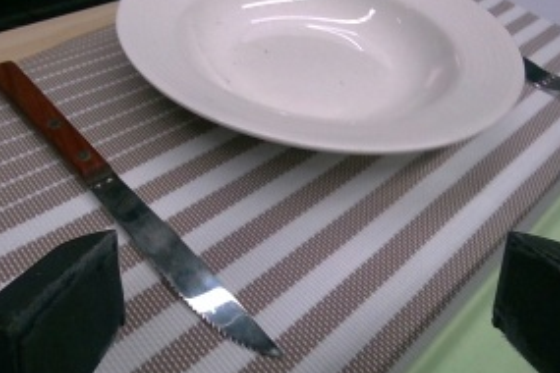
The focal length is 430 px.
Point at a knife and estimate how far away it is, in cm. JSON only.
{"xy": [183, 267], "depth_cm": 16.1}
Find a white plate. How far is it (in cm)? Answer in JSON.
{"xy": [370, 69], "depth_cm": 24.9}
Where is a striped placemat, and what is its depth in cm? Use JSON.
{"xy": [344, 240], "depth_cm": 17.8}
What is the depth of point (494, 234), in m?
0.188
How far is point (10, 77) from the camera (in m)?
0.211
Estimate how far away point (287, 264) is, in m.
0.169
